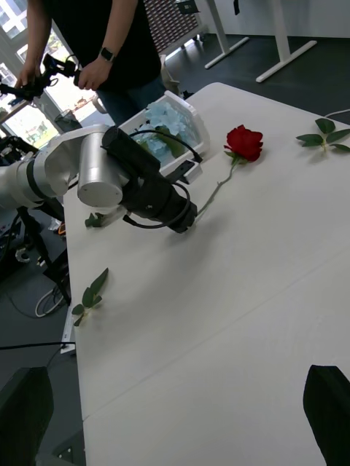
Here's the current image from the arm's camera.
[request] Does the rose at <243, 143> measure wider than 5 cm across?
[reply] Yes.
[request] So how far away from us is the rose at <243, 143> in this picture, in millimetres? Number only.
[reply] 670
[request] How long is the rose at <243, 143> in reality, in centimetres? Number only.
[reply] 9.3
